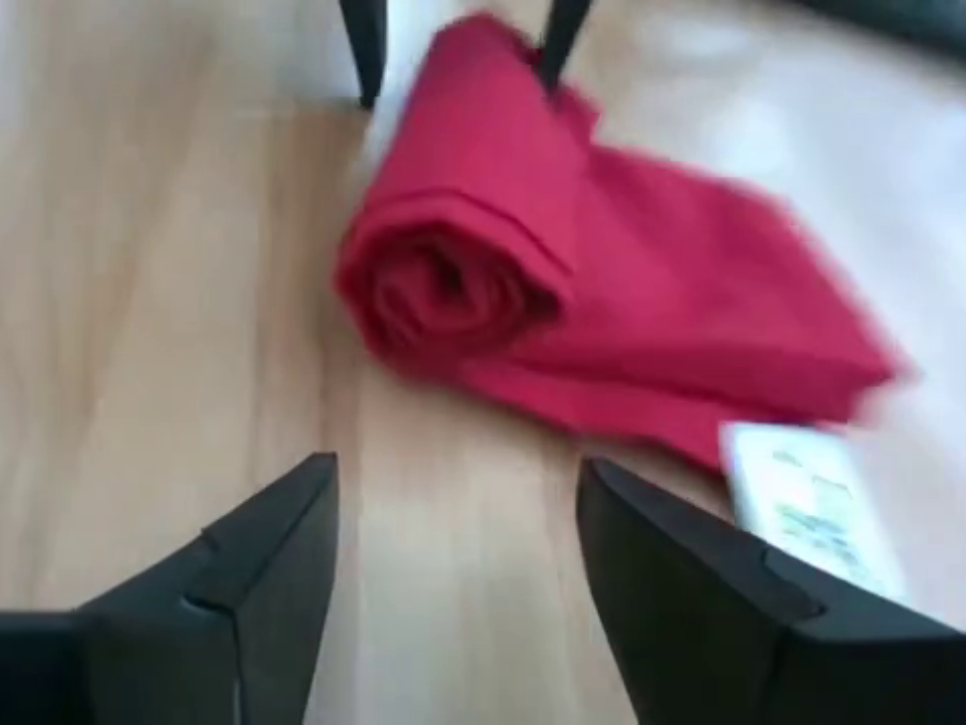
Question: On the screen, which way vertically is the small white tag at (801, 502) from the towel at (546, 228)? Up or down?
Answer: down

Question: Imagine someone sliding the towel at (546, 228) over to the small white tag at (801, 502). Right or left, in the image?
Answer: right

